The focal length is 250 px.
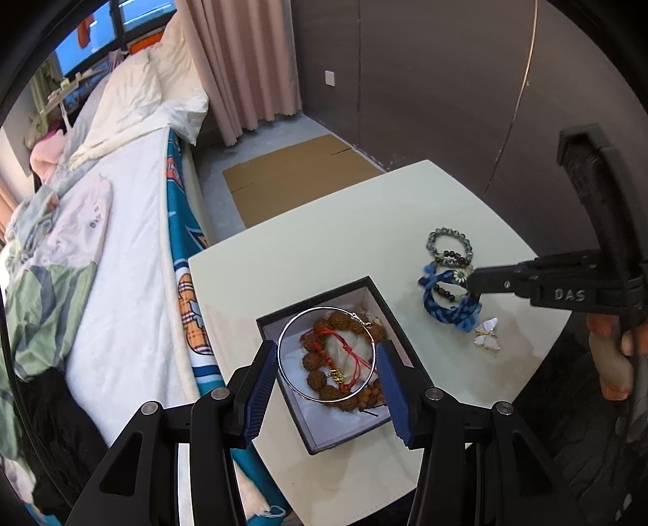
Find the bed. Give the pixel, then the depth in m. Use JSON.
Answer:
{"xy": [134, 259], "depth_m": 0.314}

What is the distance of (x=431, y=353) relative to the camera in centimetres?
23.0

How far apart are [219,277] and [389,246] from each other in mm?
214

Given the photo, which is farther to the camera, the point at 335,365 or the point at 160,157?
the point at 160,157

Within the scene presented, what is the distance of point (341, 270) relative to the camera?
287 mm

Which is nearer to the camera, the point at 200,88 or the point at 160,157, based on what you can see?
the point at 160,157

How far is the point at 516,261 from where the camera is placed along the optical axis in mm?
276

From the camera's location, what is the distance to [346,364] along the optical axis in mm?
217

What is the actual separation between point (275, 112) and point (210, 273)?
157.2cm

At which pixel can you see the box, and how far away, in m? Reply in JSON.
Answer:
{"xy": [280, 319], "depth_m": 0.206}

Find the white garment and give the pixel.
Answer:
(87, 218)

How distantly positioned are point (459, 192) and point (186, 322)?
442 mm

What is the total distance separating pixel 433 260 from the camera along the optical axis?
27.9cm

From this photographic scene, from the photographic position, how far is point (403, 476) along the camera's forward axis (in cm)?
16.6

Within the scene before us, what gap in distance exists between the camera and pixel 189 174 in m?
0.77

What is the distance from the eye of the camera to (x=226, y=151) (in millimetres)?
1304

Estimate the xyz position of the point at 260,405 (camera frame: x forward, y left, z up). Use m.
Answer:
(0.082, 0.024, -0.046)

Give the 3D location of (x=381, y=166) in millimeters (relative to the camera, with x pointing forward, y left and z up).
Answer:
(1116, -275, 563)

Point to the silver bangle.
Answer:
[324, 316]

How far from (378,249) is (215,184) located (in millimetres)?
1142

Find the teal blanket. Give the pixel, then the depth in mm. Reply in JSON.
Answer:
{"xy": [184, 242], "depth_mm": 362}

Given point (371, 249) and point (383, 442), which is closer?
point (383, 442)
